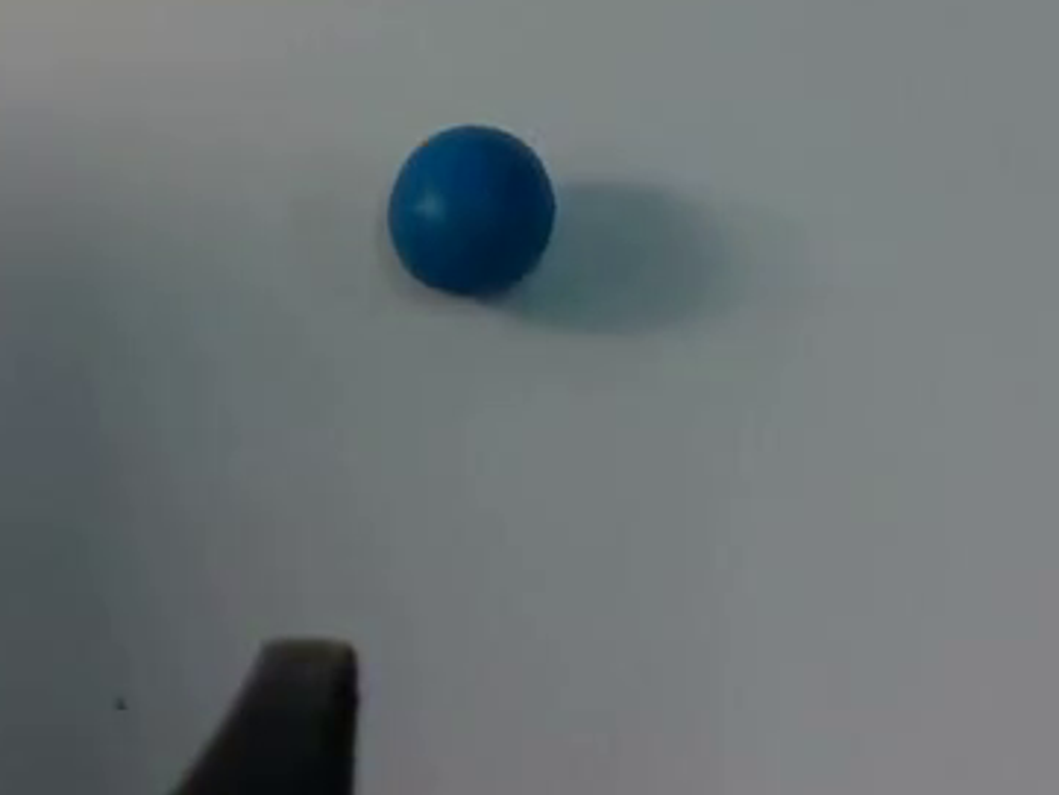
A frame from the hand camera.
Hey, how wide's the blue ball? Measure in cm. Roughly is fine. Number only.
4
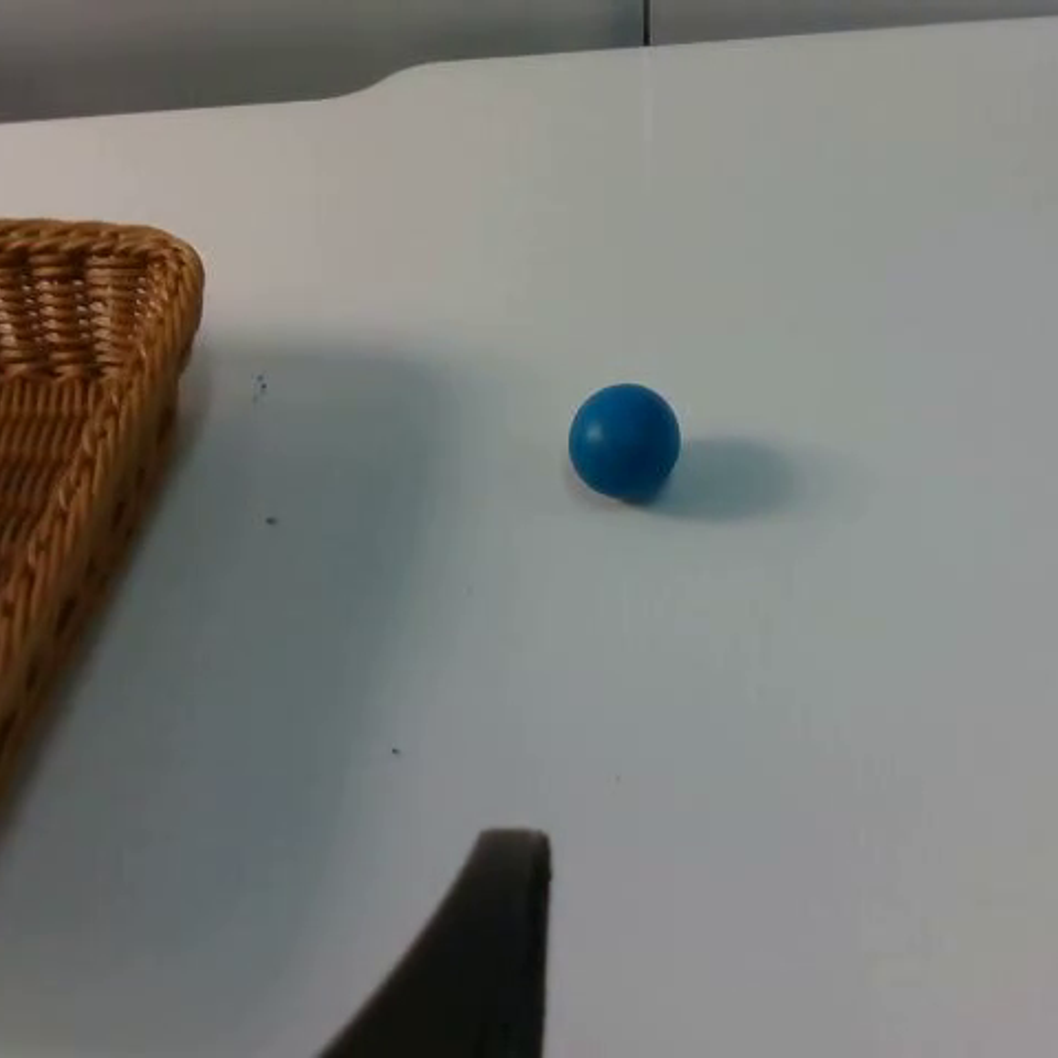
Hey, how wide's the small blue ball? Measure in cm. Roughly is fine. Number only.
4
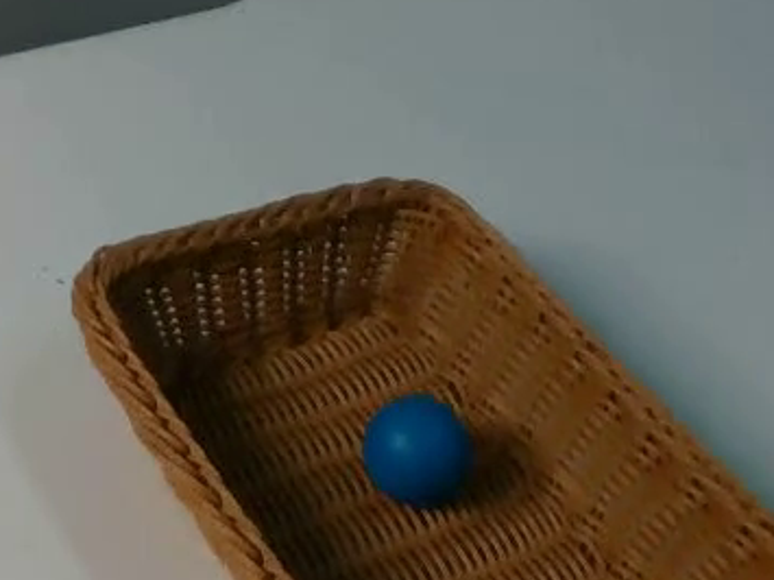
Hey, how wide's the ball? Measure in cm. Roughly is fine. Number only.
5
